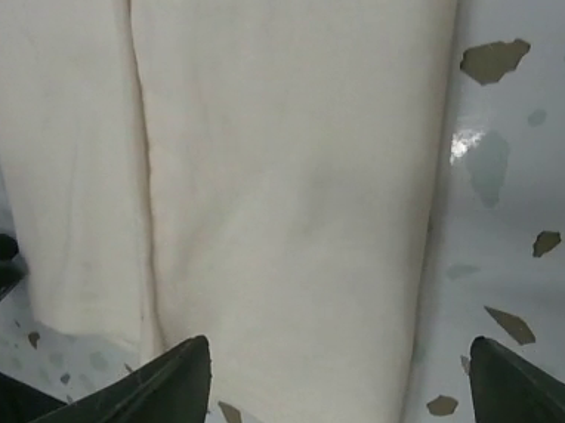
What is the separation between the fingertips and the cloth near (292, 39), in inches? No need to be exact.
Something like 4 inches.

